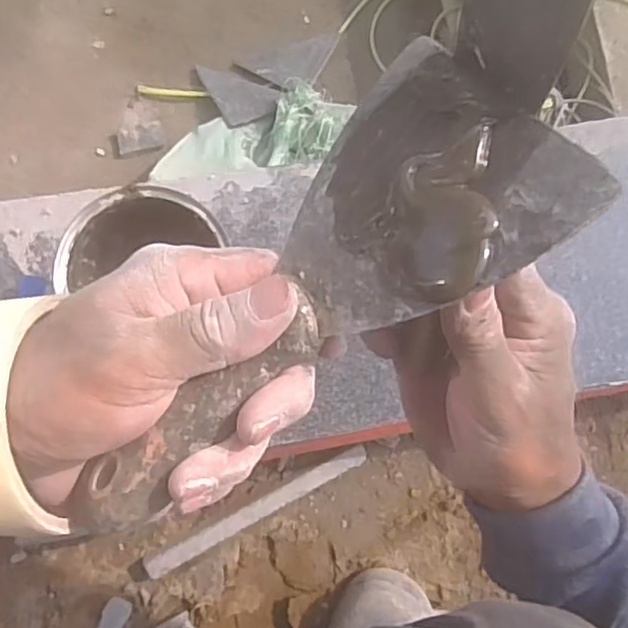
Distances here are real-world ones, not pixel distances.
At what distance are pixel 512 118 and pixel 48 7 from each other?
1.785 m

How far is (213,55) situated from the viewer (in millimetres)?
1650

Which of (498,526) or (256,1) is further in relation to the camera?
(256,1)

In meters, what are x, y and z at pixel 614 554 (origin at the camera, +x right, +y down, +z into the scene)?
(0.135, 0.108, 0.288)

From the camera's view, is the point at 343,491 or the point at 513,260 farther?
the point at 343,491

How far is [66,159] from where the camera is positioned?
5.184ft

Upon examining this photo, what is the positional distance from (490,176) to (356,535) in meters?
0.504

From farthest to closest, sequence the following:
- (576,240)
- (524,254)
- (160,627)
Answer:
(160,627) > (576,240) > (524,254)

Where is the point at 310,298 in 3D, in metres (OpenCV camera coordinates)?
(-0.001, -0.005, 0.213)

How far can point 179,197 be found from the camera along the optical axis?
373 mm

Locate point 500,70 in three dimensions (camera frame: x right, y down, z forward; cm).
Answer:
(5.8, -7.6, 19.9)

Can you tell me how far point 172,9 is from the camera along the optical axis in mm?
1727

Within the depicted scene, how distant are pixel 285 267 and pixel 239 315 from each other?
0.033 m

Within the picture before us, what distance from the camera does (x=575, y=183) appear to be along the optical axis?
17.8 cm

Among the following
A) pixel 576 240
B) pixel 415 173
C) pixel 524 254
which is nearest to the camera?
pixel 524 254

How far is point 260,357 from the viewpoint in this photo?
20.8cm

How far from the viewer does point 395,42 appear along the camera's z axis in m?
1.783

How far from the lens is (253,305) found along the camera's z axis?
199 mm

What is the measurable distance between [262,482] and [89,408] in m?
0.446

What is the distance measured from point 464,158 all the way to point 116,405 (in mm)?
131

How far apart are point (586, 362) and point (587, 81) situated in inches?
62.60

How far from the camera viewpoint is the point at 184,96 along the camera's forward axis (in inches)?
61.98

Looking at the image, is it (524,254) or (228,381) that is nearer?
(524,254)
